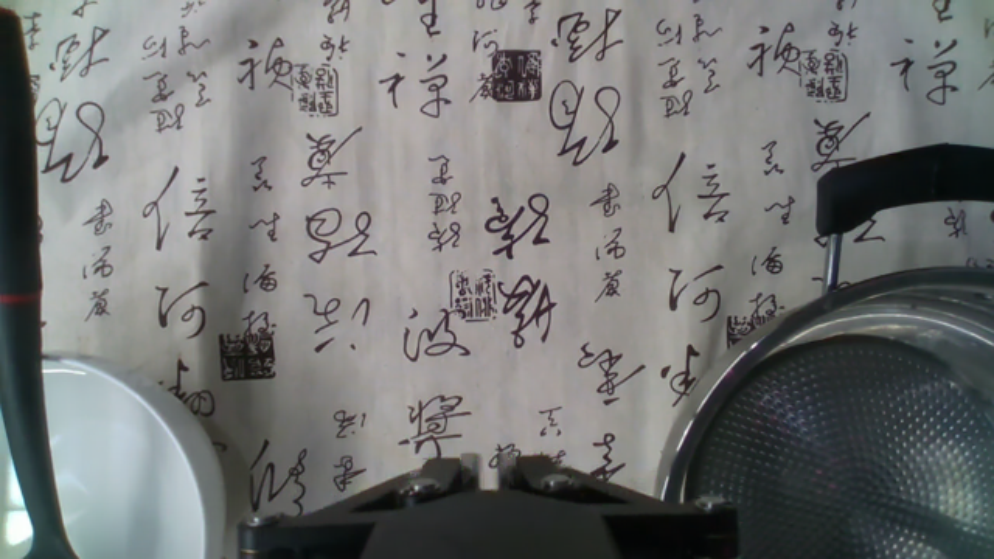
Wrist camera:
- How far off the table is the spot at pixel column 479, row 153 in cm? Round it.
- ~0 centimeters
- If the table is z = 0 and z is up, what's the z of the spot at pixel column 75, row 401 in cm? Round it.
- ~3 centimeters
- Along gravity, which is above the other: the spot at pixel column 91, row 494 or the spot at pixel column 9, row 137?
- the spot at pixel column 9, row 137
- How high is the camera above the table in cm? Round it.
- ~42 centimeters
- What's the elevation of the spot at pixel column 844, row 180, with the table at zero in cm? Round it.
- ~10 centimeters
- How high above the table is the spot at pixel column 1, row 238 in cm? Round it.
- ~11 centimeters
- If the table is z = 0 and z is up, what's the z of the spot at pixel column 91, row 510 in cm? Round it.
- ~2 centimeters
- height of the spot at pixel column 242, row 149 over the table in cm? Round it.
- ~0 centimeters
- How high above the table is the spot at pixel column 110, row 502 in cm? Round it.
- ~2 centimeters
